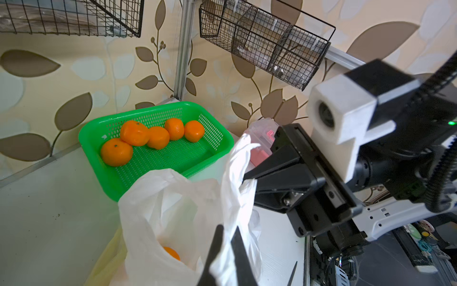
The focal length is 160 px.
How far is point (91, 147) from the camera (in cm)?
37.6
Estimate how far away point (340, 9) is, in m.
0.451
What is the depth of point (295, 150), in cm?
16.2
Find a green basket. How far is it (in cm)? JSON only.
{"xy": [188, 157], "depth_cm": 55.3}
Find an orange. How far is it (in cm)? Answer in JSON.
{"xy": [116, 152], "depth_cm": 42.3}
